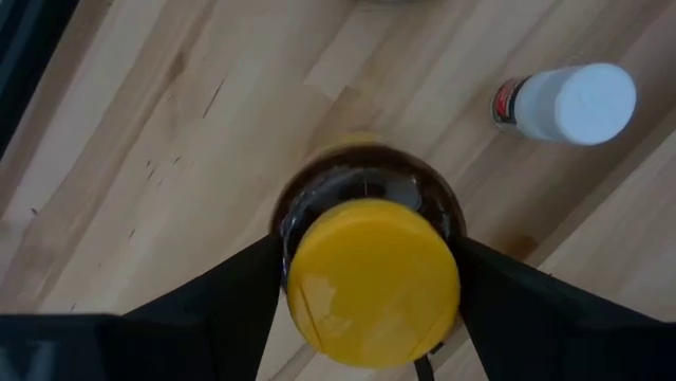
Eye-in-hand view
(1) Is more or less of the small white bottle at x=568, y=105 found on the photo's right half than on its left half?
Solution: more
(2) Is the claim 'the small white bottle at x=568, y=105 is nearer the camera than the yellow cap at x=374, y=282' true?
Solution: no
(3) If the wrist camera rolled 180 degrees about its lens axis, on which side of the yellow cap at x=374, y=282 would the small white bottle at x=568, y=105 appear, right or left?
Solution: left
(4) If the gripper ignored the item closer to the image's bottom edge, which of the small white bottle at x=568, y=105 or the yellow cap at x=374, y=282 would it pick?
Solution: the small white bottle
